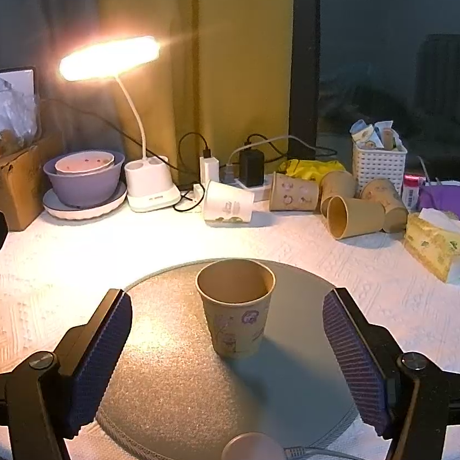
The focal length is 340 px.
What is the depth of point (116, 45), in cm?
44.2
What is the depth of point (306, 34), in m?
0.629
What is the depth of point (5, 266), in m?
0.446
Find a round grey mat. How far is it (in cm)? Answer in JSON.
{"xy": [177, 388], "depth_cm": 28.3}
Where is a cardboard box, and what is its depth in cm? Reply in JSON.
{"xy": [4, 184], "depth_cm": 49.7}
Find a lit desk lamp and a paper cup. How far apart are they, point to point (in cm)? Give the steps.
Lit desk lamp: pixel (109, 58), depth ~ 45.5 cm
Paper cup: pixel (235, 306), depth ~ 27.7 cm
Gap across the image ~ 35.6 cm
Depth gap = 45.5 - 27.7 = 17.8 cm
Total distance = sqrt(gap across the image**2 + depth gap**2) = sqrt(35.6**2 + 17.8**2) = 39.8 cm
